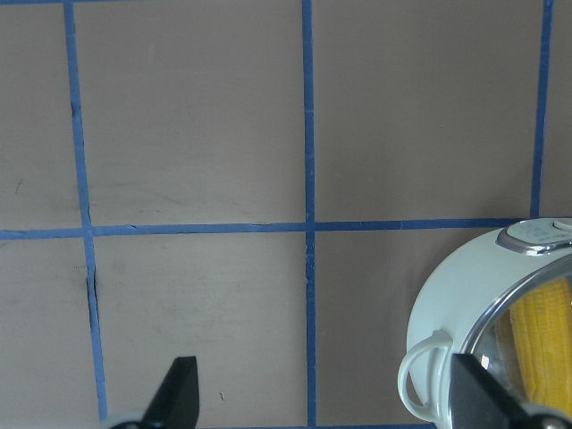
Must the jaws be moved left so they line up with the corn? Nope.
Distance from the jaw tips to the corn along the approach axis? About 194 mm.
